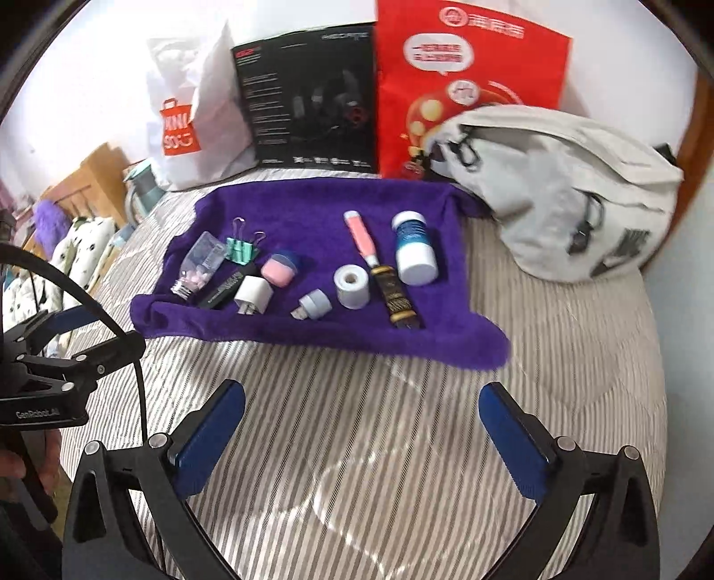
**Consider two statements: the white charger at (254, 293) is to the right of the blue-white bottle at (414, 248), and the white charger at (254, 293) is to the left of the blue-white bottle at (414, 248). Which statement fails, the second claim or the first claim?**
the first claim

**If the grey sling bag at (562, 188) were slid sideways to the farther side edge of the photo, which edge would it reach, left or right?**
left

